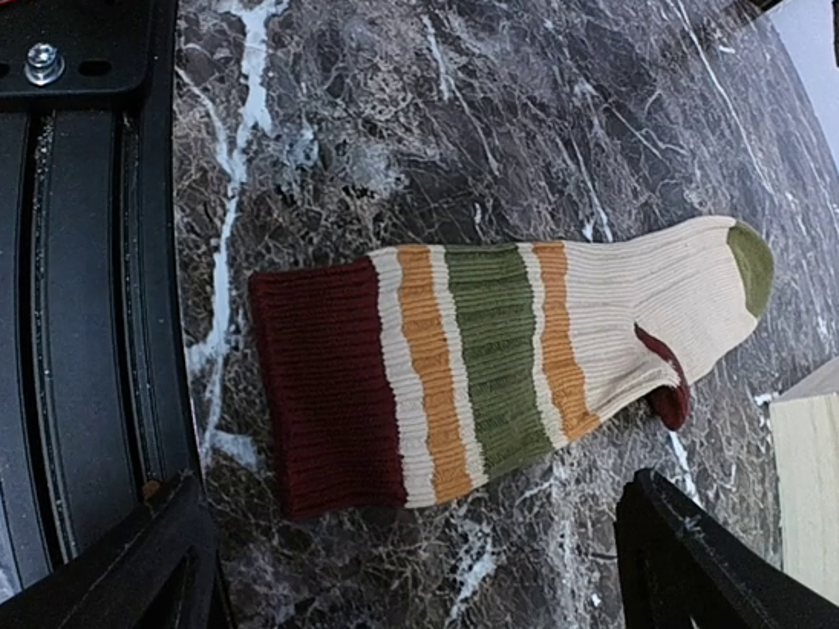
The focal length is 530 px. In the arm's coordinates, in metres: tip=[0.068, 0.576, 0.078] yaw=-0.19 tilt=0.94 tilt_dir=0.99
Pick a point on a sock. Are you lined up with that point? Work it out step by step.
Sock: at (427, 369)
Going straight down, the gripper lands at: (324, 508)
Error right in the image ≈ 0.033 m
Error up in the image ≈ 0.044 m
Image right, in the arm's axes = (cos(yaw), sin(yaw)) = (cos(-0.19), sin(-0.19)) = (0.982, -0.189)
Image up, in the arm's axes = (-sin(yaw), cos(yaw)) = (0.189, 0.982)
Move = error right * image right + error up * image up = 0.033 * (0.982, -0.189) + 0.044 * (0.189, 0.982) = (0.041, 0.037) m
New position = tip + move = (0.068, 0.576) + (0.041, 0.037) = (0.109, 0.613) m
Length of the move = sqrt(0.041^2 + 0.037^2) = 0.055 m
Lined up (within 0.02 m)? 0.055 >= 0.02, so no
